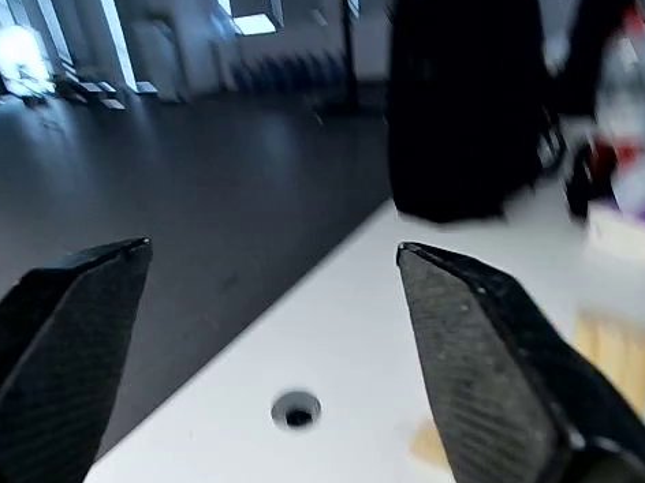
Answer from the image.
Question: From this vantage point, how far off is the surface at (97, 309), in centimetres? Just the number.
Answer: 7.1

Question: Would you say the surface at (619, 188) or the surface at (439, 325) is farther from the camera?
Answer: surface at (619, 188)

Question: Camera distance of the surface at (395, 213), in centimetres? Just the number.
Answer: 75.3

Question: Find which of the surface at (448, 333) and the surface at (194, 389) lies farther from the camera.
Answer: surface at (194, 389)

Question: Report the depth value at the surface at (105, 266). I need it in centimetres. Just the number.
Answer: 7.5

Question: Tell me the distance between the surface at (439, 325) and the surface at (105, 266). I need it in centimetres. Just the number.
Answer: 6.4

